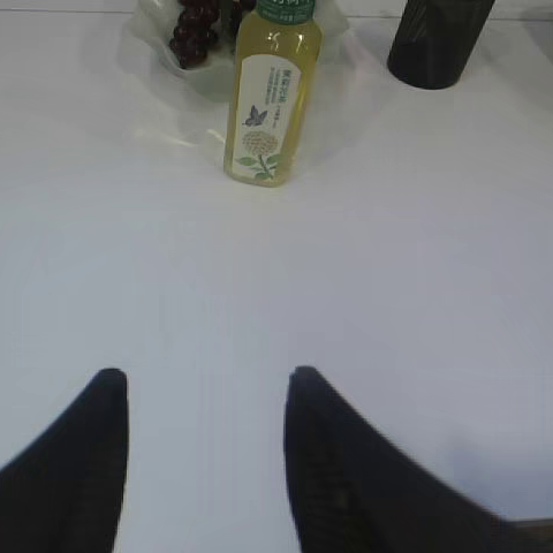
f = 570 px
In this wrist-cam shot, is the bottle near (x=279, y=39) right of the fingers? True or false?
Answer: True
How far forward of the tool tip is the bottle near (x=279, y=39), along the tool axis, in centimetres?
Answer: 32.2 centimetres more.
